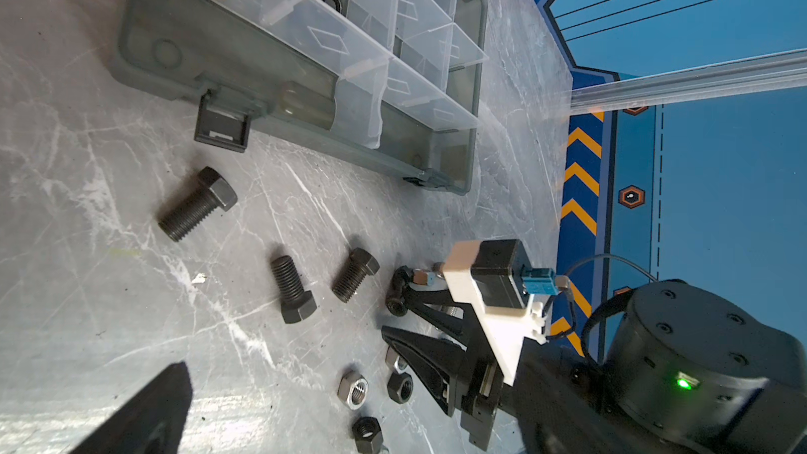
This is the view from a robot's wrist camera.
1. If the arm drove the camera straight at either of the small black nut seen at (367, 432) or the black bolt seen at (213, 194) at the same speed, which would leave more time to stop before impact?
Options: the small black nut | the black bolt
the small black nut
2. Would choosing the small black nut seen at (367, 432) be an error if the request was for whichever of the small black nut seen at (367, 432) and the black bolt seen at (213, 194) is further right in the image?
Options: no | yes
no
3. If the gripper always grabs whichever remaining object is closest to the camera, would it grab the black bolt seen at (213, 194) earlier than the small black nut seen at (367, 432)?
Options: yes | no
yes
